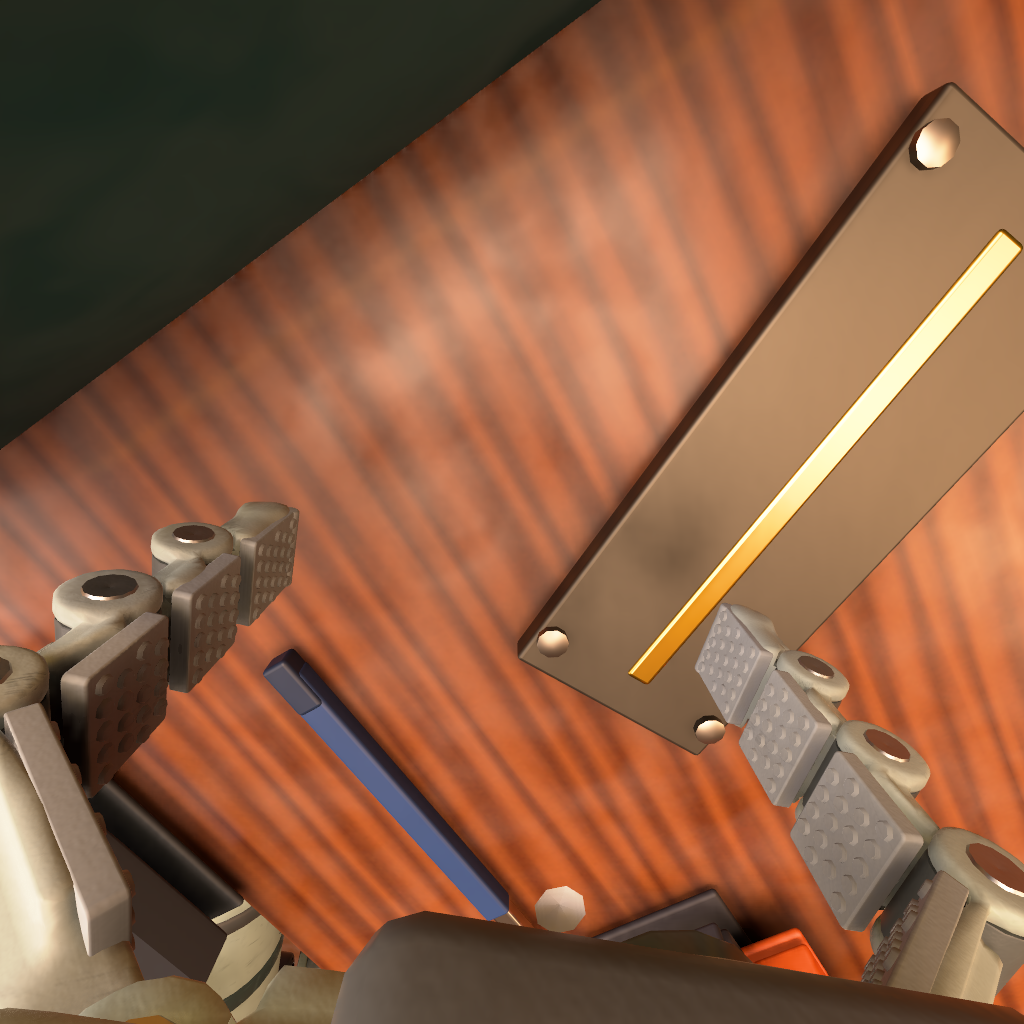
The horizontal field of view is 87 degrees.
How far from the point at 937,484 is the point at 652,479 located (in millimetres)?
98

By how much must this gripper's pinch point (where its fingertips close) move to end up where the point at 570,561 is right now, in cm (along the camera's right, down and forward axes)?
(2.4, -0.3, 5.7)

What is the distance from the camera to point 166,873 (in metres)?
0.247

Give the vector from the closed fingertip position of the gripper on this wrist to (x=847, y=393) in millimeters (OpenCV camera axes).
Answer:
(110, -60, 25)

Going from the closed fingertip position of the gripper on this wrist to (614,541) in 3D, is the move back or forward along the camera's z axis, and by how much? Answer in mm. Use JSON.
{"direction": "forward", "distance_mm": 42}

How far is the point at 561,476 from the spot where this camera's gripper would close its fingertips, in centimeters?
6.1

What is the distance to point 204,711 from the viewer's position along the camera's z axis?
0.228 m

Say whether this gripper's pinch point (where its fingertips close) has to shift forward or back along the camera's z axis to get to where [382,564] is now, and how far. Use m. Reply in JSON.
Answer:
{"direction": "forward", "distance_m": 0.058}

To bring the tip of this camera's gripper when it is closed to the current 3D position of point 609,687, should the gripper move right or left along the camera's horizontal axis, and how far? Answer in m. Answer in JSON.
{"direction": "right", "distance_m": 0.039}

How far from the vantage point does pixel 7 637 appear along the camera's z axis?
216mm

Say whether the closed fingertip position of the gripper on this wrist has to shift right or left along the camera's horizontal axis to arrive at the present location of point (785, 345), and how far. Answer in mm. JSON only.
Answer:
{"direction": "right", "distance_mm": 87}

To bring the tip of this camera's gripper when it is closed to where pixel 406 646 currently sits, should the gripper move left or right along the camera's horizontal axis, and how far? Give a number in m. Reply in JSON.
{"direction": "left", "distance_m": 0.042}

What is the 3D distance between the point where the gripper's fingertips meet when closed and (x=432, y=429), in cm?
7.0

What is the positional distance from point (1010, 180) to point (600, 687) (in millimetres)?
204

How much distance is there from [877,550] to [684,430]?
0.084 metres

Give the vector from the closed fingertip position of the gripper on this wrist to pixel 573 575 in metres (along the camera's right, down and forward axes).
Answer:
(0.024, 0.002, 0.051)

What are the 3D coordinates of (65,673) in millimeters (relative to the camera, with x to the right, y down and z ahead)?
(-61, 22, 73)

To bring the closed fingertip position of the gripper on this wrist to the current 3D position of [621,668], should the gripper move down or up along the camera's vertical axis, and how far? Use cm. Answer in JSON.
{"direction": "down", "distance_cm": 3.9}

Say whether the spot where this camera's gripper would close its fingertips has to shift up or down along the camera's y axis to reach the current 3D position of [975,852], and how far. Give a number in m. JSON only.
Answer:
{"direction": "down", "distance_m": 0.029}

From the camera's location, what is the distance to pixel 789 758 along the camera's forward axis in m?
0.109
